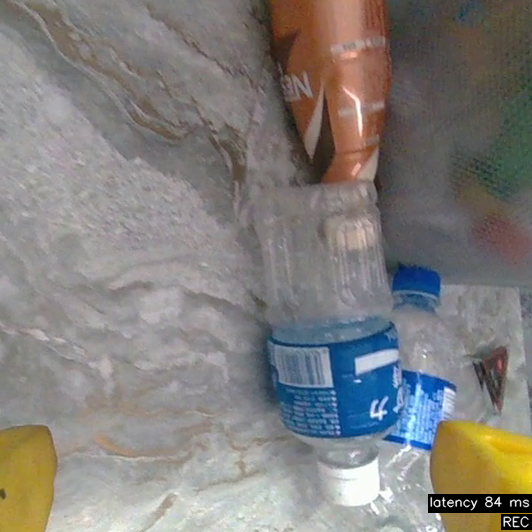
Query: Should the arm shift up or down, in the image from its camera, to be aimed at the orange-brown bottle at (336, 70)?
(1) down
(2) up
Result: 2
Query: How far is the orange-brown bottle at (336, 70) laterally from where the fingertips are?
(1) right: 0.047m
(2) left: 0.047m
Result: 1
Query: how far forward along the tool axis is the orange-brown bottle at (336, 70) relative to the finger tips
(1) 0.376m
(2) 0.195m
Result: 2
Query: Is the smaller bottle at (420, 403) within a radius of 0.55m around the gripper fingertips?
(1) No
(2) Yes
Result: 2
